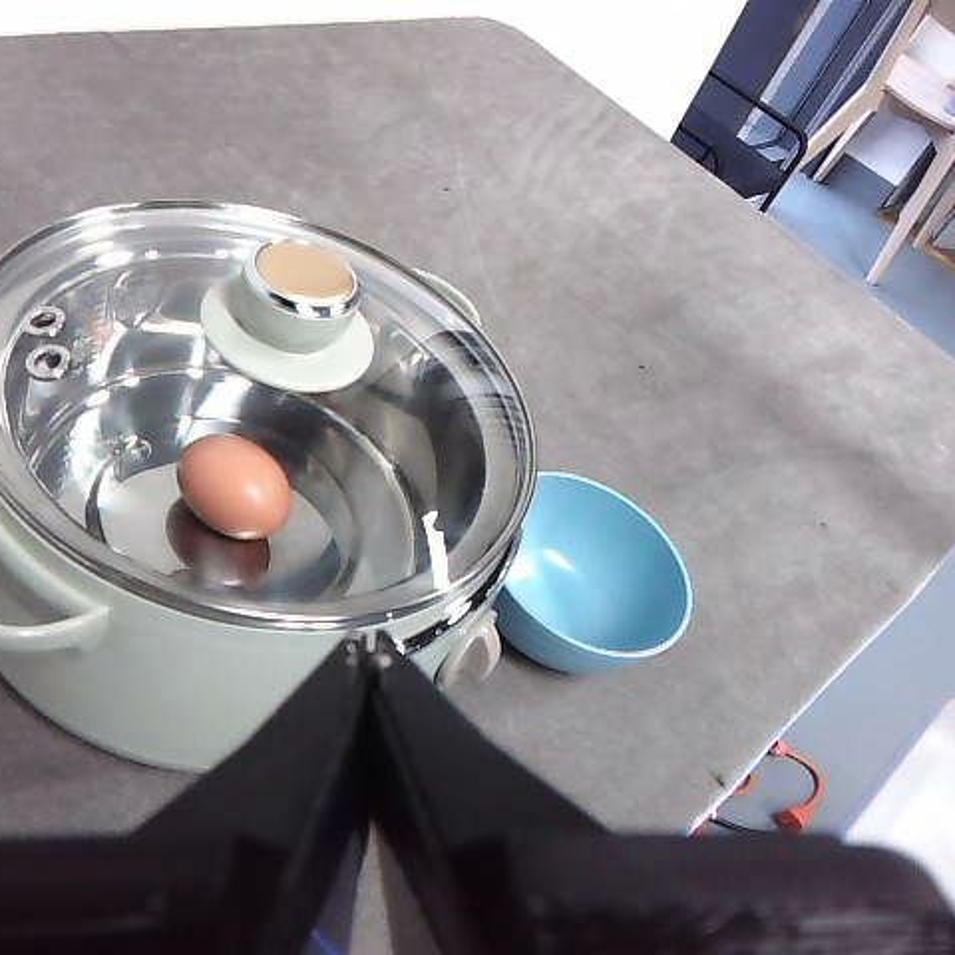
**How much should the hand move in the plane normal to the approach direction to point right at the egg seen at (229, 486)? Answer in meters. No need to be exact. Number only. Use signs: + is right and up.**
-0.06, -0.08

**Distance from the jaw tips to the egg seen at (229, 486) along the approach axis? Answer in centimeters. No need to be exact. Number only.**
27

